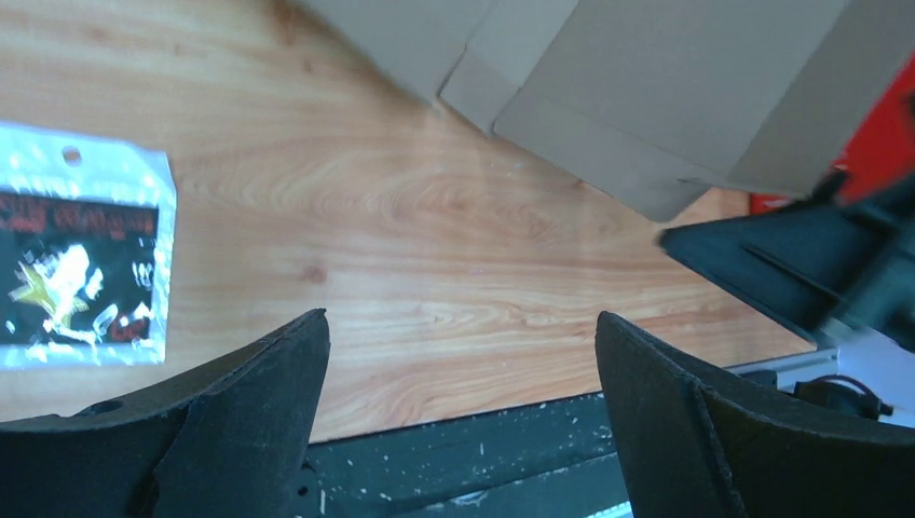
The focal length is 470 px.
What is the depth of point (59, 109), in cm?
24.8
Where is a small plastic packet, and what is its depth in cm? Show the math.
Position in the image: (86, 186)
Opposite edges: (88, 136), (88, 363)
Span in the image = 363 - 136 = 227 px
Actual span ≈ 12.4 cm
Depth = focal length × actual span / span in the image = 470 × 12.4 / 227 = 25.7 cm
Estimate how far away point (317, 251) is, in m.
0.320
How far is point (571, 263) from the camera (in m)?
0.442
